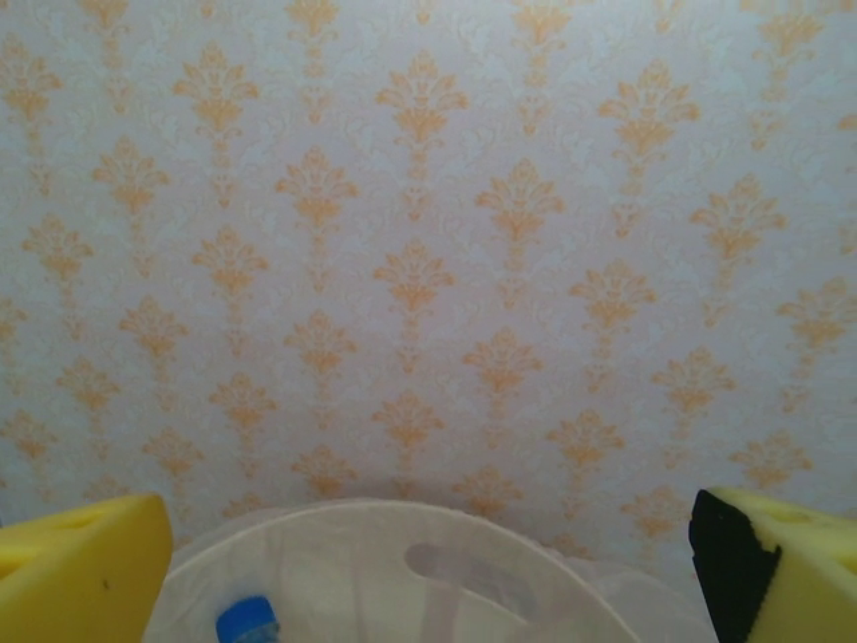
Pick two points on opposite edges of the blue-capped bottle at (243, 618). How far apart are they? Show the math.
Real size ~ 3.2 cm
Edges: (217, 618), (276, 618)
Size in the image = 276 - 217 = 59 px
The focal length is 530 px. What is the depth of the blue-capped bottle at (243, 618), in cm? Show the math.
Depth = focal length * real size / size in the image = 530 * 3.2 / 59 = 28.7 cm
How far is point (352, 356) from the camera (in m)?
0.419
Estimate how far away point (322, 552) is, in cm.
32.1
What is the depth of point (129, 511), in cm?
8.3
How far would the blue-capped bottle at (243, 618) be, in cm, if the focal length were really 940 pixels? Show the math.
Depth = focal length * real size / size in the image = 940 * 3.2 / 59 = 51.0 cm
